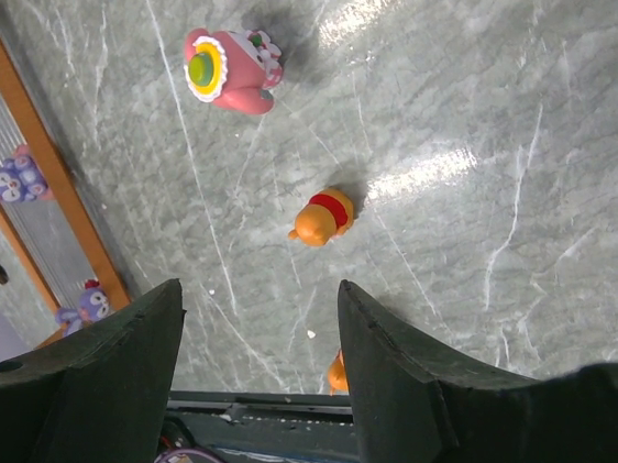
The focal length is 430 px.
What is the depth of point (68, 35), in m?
0.343
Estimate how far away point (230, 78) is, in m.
0.224
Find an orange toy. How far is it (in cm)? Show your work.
Position in the image: (326, 218)
Edges: (307, 206), (336, 234)
Size in pixels = √((336 - 307)² + (234 - 206)²) = 40 px
Real size ≈ 2.5 cm
Distance = focal length × real size / size in pixels = 430 × 2.5 / 40 = 26.9 cm
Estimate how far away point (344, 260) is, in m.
0.319
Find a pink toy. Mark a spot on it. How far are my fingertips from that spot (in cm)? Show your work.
Where the fingertips would meet: pixel (258, 291), depth ≈ 14.9 cm
Pink toy: pixel (233, 68), depth ≈ 22.3 cm
Forward = object depth - fingertip depth = 22.3 - 14.9 = 7.4 cm
Right of the fingertips ≈ -1.6 cm
Down from the fingertips ≈ -10.6 cm
Straight-line distance = √(forward² + right² + down²) = √(7.4² + (-1.6)² + (-10.6)²) = 13.0 cm
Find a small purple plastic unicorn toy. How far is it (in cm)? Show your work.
Position in the image: (94, 308)
Edges: (56, 319), (105, 294)
Size in pixels = √((105 - 56)² + (319 - 294)²) = 55 px
Real size ≈ 5.5 cm
Distance = focal length × real size / size in pixels = 430 × 5.5 / 55 = 43.0 cm
